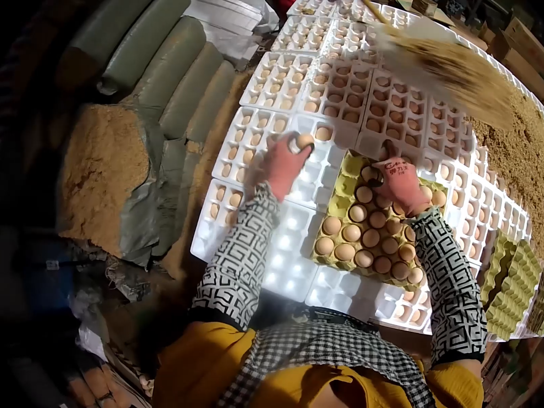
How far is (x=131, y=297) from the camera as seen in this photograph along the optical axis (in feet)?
3.970

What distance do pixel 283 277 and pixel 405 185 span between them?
385 millimetres

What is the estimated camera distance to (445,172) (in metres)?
0.428

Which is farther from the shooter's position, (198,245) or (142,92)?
(142,92)

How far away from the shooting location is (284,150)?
40.3 centimetres

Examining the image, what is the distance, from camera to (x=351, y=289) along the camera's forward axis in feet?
1.753

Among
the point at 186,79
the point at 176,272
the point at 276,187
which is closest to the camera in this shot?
the point at 276,187

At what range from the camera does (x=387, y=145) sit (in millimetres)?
379

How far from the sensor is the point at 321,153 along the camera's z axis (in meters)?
0.526

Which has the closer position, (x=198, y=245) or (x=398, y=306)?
(x=398, y=306)

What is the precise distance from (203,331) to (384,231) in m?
0.421

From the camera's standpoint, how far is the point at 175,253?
55.62 inches

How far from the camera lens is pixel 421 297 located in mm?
412

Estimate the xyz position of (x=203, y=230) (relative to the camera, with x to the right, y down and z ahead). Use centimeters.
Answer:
(-20.9, 8.1, 61.3)

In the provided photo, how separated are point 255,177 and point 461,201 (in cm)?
59.7

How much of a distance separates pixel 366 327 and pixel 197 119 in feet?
4.636

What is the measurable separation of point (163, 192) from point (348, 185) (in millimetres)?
927

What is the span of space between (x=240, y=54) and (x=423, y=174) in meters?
1.468

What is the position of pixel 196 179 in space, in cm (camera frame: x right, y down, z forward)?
(-51.9, -16.8, 136.1)

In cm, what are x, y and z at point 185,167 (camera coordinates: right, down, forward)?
(-56.7, -24.2, 126.4)

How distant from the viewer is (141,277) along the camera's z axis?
124.7 centimetres

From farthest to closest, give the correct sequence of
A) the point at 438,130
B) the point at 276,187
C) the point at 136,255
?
the point at 136,255 > the point at 438,130 > the point at 276,187
